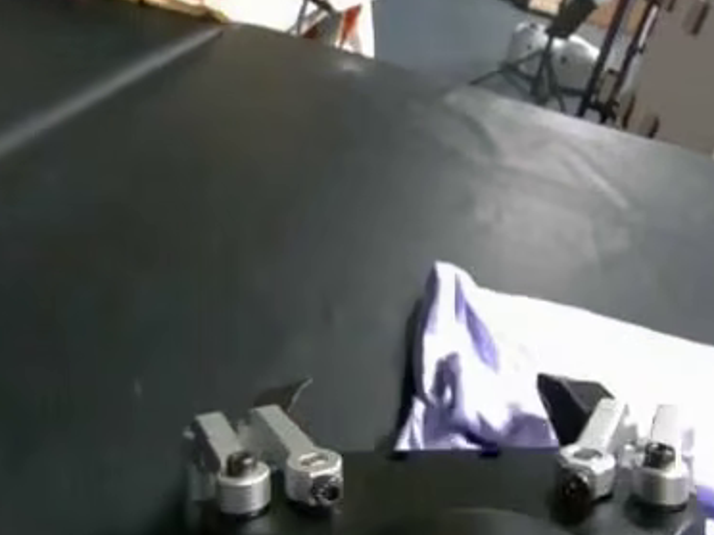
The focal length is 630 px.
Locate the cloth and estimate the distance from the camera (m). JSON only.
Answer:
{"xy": [453, 367], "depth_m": 0.265}

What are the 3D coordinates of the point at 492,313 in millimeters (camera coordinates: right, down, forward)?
(64, 21, 292)

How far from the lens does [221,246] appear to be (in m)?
0.31

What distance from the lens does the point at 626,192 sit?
1.504 feet

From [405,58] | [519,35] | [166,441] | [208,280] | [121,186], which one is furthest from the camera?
[519,35]

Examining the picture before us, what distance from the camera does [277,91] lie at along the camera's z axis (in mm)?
480

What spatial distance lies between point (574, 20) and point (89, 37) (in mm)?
3668

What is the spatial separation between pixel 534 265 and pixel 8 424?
25.6 centimetres

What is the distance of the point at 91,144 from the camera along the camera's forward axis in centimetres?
36.0

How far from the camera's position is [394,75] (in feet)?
1.86

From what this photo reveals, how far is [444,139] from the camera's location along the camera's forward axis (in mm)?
470

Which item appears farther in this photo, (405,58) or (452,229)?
(405,58)

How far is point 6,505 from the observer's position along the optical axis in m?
0.18

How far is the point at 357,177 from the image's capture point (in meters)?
0.39

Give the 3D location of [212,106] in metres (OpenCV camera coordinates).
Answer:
(-0.098, -0.110, 0.434)

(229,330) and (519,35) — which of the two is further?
(519,35)

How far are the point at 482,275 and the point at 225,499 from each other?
0.678ft

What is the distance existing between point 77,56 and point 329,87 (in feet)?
0.60
